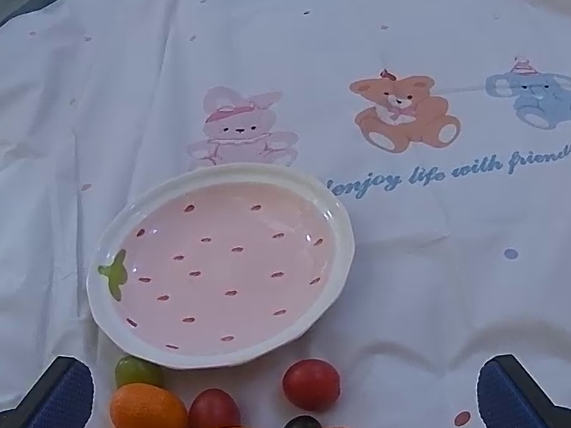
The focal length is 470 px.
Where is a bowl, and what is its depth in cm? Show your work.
Pixel: (339, 246)
Edge pixels: (95, 321), (345, 211)
Size in the image = √((345 - 95)² + (321 - 211)²) = 273 px
Actual size ≈ 20.0 cm
Distance from the camera = focal length · actual size / size in the image = 470 · 20.0 / 273 = 34.4 cm
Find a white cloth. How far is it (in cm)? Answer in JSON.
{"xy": [532, 299], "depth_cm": 28.1}
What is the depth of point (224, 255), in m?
0.368
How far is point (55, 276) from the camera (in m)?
0.350
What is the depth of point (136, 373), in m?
0.269
